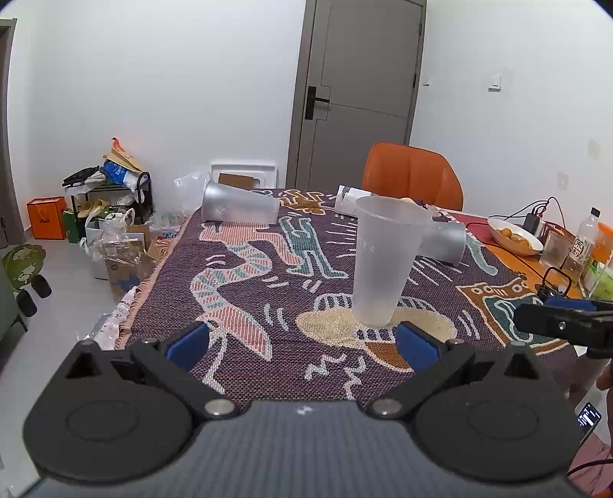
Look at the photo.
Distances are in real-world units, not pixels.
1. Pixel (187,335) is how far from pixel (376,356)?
The distance is about 0.247 m.
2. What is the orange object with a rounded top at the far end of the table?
It is the backrest of a chair.
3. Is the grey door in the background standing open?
No, it is closed.
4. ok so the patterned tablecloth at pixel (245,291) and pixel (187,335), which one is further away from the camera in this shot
It would be the patterned tablecloth at pixel (245,291).
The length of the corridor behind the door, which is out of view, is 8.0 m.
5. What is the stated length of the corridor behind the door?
The stated length of the corridor is 8.0 m.
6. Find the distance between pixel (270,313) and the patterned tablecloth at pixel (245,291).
approx 0.057 m
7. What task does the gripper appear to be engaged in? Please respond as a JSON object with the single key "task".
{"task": "manipulating plastic cups on a table"}
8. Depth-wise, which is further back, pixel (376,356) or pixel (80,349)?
Pixel (376,356) sits farther back.
